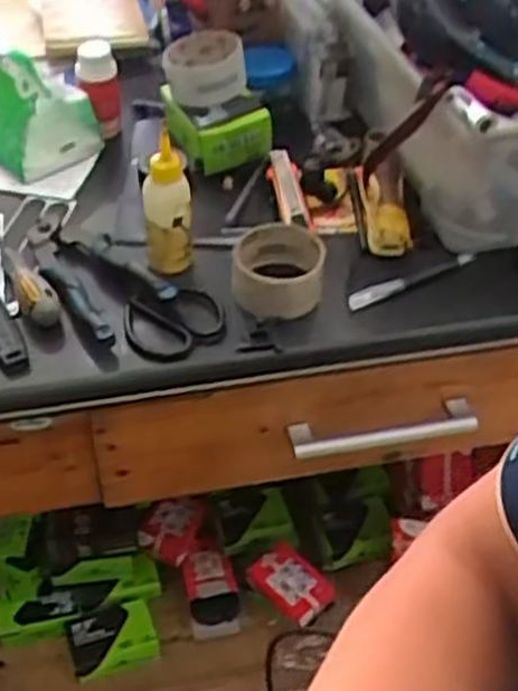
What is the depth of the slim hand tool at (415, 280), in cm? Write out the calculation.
Edges: (347, 305), (473, 255)
Real size parallel to the image plane ≈ 12.8 cm
Apparent size = √((473 - 347)² + (305 - 255)²) = 136 px
Focal length ≈ 870 px
Distance = focal length · real size / apparent size = 870 · 12.8 / 136 = 81.9 cm
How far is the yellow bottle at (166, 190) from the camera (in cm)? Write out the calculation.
Edges: (164, 123), (177, 274)
Real size parallel to the image plane ≈ 13.5 cm
Apparent size = √((177 - 164)² + (274 - 123)²) = 152 px
Distance = focal length · real size / apparent size = 870 · 13.5 / 152 = 77.3 cm
